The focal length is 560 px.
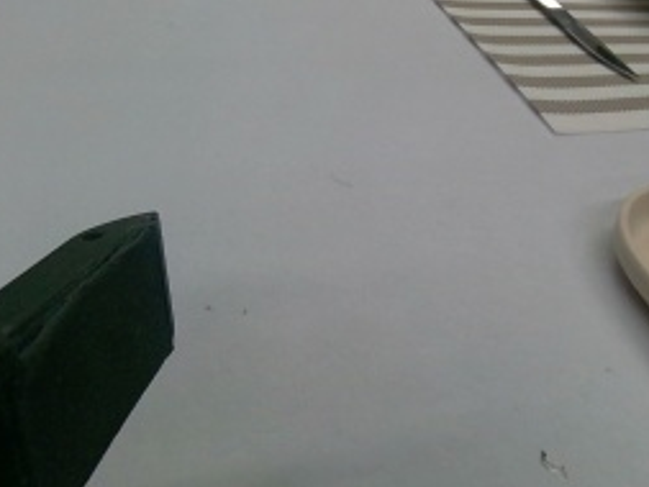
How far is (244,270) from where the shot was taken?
0.557 feet

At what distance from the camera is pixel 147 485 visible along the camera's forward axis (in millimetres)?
126

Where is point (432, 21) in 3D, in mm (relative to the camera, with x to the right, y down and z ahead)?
(61, -124, 303)

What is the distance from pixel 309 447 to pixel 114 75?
0.581 ft

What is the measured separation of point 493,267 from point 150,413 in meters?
0.108

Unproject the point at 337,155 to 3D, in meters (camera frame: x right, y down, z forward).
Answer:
(0.005, -0.034, 0.211)

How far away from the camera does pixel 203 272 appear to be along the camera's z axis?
168 millimetres

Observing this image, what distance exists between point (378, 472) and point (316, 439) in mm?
16

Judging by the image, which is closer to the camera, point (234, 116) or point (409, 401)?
point (409, 401)

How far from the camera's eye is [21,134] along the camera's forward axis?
0.206 meters

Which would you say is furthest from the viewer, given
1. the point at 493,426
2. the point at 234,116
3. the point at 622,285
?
the point at 234,116

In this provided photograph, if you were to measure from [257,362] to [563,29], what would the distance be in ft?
0.919

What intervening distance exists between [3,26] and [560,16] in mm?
297

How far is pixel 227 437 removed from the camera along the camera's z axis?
135mm

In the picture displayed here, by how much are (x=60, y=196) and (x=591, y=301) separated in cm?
17.3

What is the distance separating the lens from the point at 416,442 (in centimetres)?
13.5

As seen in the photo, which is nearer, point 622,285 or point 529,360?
point 529,360

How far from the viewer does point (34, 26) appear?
258 millimetres

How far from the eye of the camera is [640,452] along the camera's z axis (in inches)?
5.33

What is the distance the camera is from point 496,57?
281 mm

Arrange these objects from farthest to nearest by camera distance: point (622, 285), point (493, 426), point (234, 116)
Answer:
point (234, 116), point (622, 285), point (493, 426)

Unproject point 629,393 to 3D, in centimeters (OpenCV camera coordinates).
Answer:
(8.5, 4.2, 14.7)

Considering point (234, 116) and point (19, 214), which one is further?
point (234, 116)
